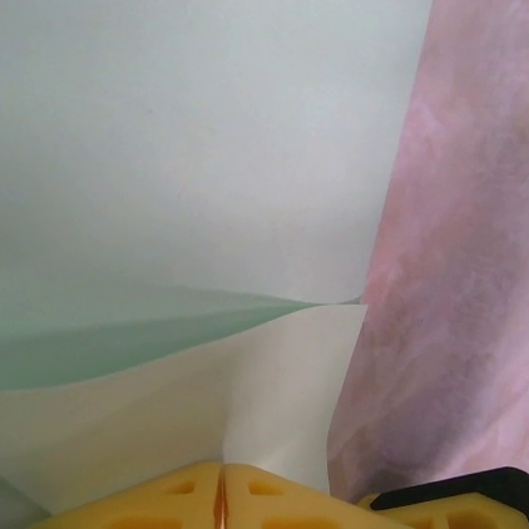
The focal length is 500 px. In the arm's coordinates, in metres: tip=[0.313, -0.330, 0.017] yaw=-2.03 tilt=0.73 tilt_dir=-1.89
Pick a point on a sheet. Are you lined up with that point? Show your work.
Sheet: at (113, 164)
Going straight down, the gripper lands at: (221, 483)
Offset right in the picture ≈ -0.017 m
Offset up in the picture ≈ 0.060 m
Picture right, in the arm's axes = (cos(yaw), sin(yaw)) = (cos(-2.03), sin(-2.03)) = (-0.443, -0.896)
Picture up, in the arm's axes = (-sin(yaw), cos(yaw)) = (0.896, -0.443)
Move = offset right × picture right + offset up × picture up = -0.017 × (-0.443, -0.896) + 0.060 × (0.896, -0.443) = (0.061, -0.011) m
New position = tip + move = (0.313, -0.330) + (0.061, -0.011) = (0.374, -0.341) m
Distance to move = √(0.061² + (-0.011)²) = 0.062 m
Lined up (within 0.02 m)? 0.062 ≥ 0.02, so no
